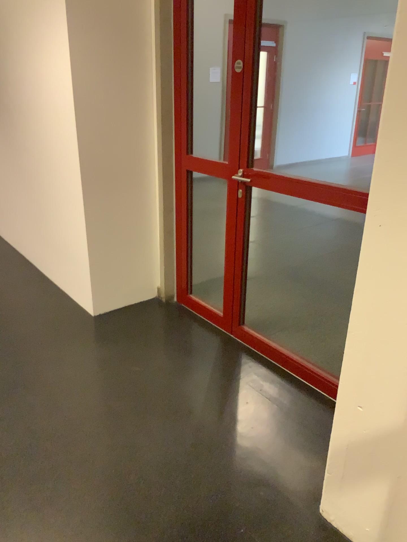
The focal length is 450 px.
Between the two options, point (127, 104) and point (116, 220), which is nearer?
point (127, 104)

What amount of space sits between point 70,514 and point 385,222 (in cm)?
153

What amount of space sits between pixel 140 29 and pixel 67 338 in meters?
1.96

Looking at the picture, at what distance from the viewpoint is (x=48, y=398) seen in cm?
234

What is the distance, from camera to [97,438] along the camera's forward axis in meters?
2.07

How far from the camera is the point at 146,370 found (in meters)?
2.58

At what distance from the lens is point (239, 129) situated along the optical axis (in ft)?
8.11

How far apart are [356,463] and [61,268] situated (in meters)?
2.71

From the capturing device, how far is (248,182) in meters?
2.52

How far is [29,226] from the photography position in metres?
4.03

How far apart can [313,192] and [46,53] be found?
6.33 ft

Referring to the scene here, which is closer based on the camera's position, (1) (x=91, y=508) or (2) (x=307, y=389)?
(1) (x=91, y=508)

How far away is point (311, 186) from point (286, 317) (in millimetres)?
1230

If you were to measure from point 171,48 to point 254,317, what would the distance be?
181 centimetres

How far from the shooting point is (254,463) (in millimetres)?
1950

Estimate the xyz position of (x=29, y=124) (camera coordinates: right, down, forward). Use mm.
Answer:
(-1239, -1005, 3246)

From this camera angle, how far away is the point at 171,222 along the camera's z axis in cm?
312

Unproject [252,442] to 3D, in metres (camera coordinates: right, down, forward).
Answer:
(0.23, 0.81, 2.07)

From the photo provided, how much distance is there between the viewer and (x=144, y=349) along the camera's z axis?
9.15 feet

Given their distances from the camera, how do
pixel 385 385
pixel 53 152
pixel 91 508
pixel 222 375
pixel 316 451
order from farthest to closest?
pixel 53 152, pixel 222 375, pixel 316 451, pixel 91 508, pixel 385 385

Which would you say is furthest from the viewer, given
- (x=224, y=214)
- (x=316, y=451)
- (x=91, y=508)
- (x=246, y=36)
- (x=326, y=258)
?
(x=326, y=258)

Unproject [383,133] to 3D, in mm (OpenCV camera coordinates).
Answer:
(486, -354, 1217)

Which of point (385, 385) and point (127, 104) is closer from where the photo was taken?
point (385, 385)
